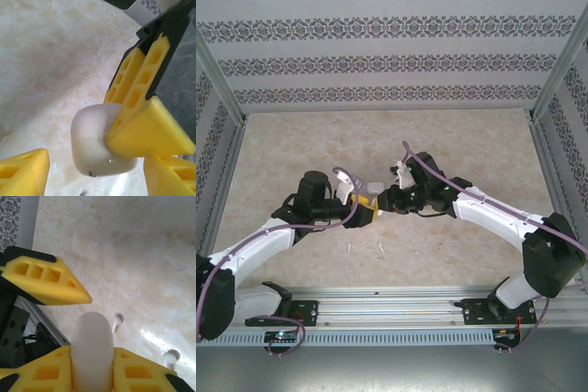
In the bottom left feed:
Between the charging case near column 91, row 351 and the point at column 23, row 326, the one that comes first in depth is the charging case near column 91, row 351.
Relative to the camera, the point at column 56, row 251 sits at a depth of 43.0 cm.
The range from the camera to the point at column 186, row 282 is 20.2 cm.
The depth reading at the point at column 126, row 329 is 26.8 cm.
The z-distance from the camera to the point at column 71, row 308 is 38.2 cm.
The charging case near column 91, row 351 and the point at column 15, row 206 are 62.6 cm apart.
